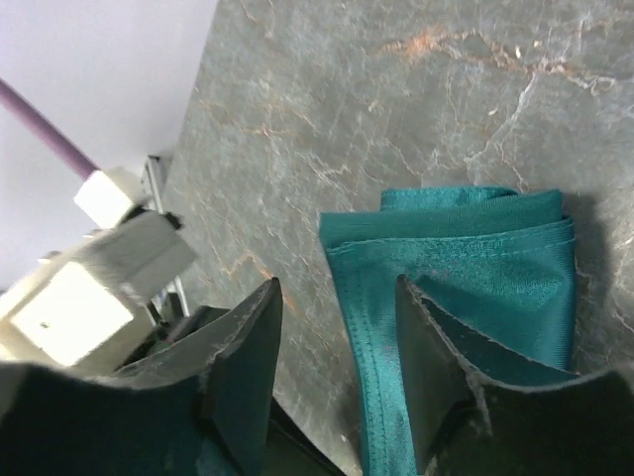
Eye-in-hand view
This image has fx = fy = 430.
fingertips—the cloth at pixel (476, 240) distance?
I'd put it at 1.9 inches.
